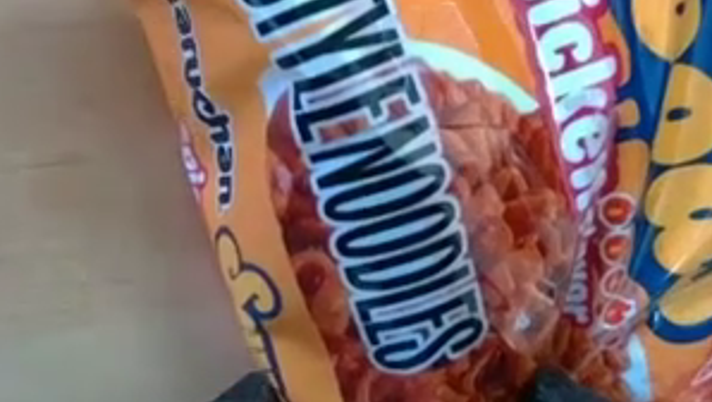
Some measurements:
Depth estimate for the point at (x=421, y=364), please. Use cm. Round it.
Close to 9 cm.

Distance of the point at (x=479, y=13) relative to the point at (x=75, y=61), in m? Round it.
approx 0.05 m

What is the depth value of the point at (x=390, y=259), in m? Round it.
The camera is 0.08 m from the point at (x=390, y=259).

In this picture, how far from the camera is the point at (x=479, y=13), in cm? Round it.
It's roughly 8 cm from the lens.

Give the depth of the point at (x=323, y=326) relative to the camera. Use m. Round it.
It's roughly 0.08 m from the lens.

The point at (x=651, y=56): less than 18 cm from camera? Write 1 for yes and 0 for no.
1

